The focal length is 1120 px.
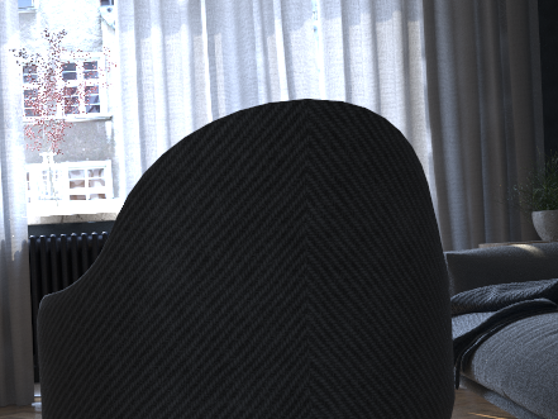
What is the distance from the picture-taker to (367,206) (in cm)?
149

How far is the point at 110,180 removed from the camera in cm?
528

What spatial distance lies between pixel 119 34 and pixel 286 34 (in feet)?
2.40

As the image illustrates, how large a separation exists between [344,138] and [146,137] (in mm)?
3479

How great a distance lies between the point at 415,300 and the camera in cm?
156

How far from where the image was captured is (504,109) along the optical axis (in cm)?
492

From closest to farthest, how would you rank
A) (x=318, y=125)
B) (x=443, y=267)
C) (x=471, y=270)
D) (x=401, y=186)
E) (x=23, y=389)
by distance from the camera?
(x=318, y=125)
(x=401, y=186)
(x=443, y=267)
(x=471, y=270)
(x=23, y=389)

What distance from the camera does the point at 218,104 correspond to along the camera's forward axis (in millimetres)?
4870

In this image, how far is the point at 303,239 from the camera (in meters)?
1.45

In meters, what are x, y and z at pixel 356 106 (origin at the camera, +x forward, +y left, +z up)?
(1.46, -0.10, 0.13)

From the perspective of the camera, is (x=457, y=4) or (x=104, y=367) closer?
(x=104, y=367)

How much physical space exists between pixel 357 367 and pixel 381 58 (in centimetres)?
354

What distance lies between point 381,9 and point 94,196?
1.58 m

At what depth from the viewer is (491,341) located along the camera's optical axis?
3015 mm

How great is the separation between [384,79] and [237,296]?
3.57 metres

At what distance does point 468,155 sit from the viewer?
492cm

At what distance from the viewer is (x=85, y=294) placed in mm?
1524

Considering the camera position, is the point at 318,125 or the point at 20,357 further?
the point at 20,357

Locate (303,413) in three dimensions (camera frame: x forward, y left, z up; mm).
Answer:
(1460, -31, -265)

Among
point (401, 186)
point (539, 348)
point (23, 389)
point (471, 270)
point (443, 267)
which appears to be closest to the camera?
point (401, 186)

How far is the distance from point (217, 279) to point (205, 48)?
358cm

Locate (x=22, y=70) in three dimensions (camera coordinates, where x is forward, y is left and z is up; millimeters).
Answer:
(5285, 1223, 665)

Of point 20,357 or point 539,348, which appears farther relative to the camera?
point 20,357
